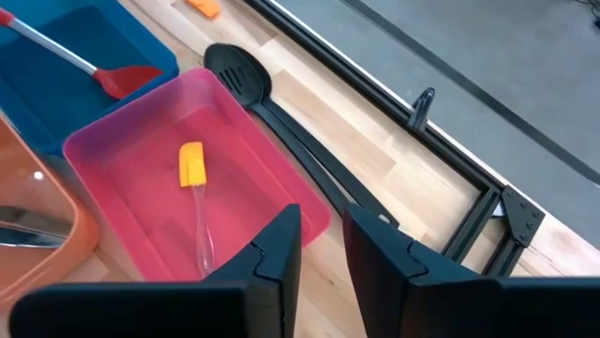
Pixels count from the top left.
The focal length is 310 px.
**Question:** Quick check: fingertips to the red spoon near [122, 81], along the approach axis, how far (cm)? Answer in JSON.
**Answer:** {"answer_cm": 33.2}

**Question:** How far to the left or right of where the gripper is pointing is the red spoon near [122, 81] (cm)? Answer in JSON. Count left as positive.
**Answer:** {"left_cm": 25.2}

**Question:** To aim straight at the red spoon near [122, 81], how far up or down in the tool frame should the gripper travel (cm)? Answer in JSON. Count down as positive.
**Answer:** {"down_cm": -1.8}

